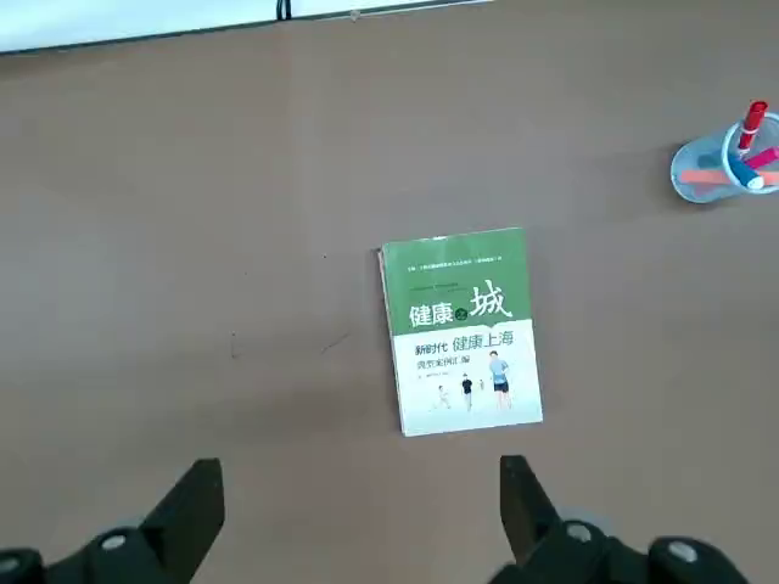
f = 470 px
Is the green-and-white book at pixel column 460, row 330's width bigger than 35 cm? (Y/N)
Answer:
N
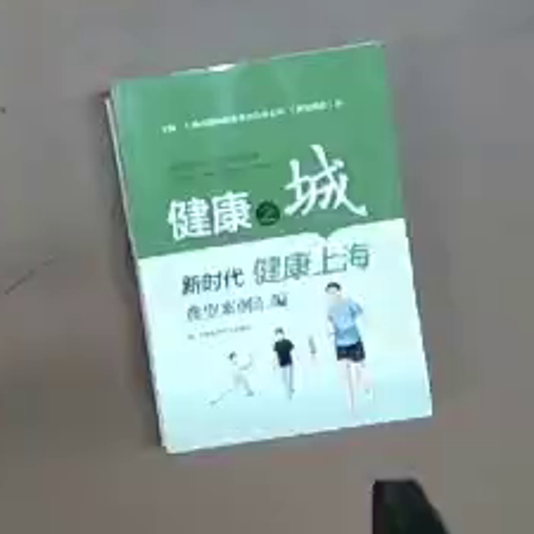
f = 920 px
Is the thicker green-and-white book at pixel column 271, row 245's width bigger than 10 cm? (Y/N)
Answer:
Y
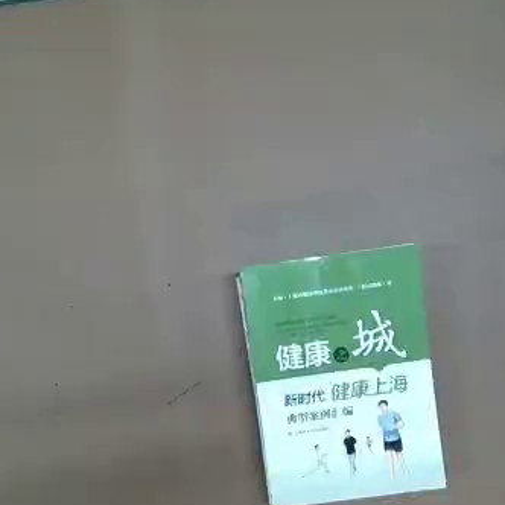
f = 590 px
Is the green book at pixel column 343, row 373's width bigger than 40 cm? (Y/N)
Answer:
N
